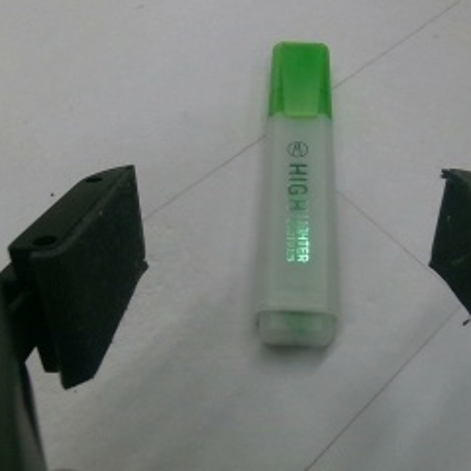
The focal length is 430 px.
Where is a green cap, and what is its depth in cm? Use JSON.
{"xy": [299, 83], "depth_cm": 16.2}
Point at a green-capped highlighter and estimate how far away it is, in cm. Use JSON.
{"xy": [297, 277], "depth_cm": 12.6}
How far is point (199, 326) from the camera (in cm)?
13.4
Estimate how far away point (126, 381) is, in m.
0.126
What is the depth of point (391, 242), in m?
0.146
